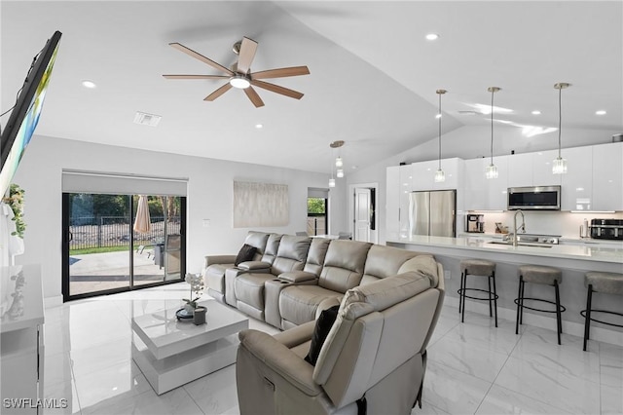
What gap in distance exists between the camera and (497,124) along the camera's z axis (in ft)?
18.5

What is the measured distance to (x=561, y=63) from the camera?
8.50 feet

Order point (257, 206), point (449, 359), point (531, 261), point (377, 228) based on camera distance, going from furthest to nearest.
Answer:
point (377, 228) → point (257, 206) → point (531, 261) → point (449, 359)

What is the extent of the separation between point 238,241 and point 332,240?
2.92 m

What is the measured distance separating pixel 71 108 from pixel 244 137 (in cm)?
230

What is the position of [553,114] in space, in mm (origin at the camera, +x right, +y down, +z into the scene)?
(3431, -1319, 4242)

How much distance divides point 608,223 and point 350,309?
17.2 feet

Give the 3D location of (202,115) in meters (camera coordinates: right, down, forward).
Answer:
(-1.50, -1.27, 4.13)

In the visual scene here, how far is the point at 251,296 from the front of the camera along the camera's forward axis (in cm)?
360

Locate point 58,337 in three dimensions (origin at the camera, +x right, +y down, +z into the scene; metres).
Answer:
(-2.67, 1.37, 3.16)

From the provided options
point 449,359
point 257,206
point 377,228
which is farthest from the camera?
point 377,228

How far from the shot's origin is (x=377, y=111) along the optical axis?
16.0 feet

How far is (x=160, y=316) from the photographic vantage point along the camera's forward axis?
2.83 m

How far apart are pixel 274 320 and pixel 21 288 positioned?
7.21 feet

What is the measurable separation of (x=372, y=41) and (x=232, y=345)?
3054mm

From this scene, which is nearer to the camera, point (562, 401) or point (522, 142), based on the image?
point (562, 401)

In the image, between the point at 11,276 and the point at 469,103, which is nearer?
the point at 11,276

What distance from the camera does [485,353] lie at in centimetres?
278

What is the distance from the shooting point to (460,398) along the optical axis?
213 cm

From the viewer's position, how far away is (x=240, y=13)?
252 cm

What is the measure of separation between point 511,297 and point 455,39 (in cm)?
296

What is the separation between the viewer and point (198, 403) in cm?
211

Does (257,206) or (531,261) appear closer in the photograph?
(531,261)
